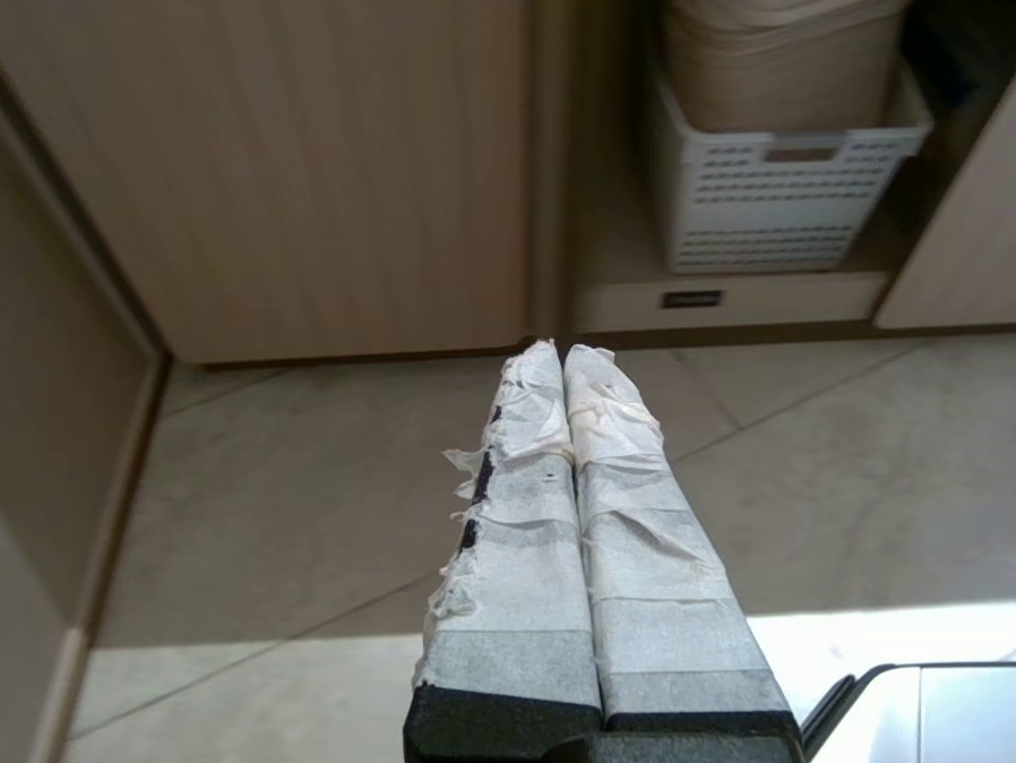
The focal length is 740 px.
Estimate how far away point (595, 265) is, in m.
0.918
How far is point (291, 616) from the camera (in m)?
0.755
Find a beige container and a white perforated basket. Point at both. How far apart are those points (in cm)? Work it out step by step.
Beige container: at (783, 63), depth ≈ 70.6 cm
White perforated basket: at (767, 196), depth ≈ 81.4 cm
Gap in the image plane ≈ 9.9 cm
Depth gap = 81.4 − 70.6 = 10.8 cm
Distance = √(gap in the image plane² + depth gap²) = √(9.9² + 10.8²) = 14.7 cm
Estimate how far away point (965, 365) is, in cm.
92.0
